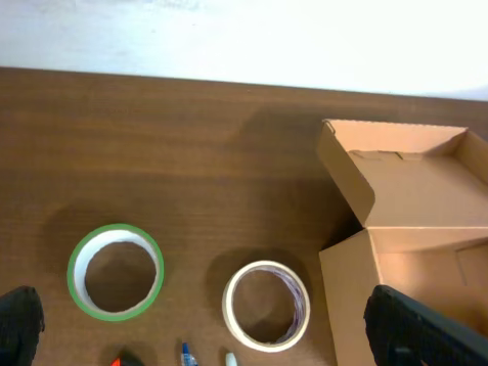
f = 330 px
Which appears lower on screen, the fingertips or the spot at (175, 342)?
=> In the image, the spot at (175, 342) appears lower than the fingertips.
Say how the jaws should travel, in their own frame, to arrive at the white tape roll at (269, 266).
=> It's 6.8cm right, 16.7cm down and 21.6cm forward in the gripper's frame.
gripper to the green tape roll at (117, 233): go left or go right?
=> left
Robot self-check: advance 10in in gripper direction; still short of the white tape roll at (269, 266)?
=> No
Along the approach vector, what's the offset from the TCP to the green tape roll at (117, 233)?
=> About 20.5cm along the axis.
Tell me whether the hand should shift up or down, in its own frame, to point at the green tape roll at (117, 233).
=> To aim directly at the green tape roll at (117, 233), the end effector must shift, in its own frame, down.
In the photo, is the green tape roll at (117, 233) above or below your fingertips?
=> The green tape roll at (117, 233) appears above the fingertips in the photo.
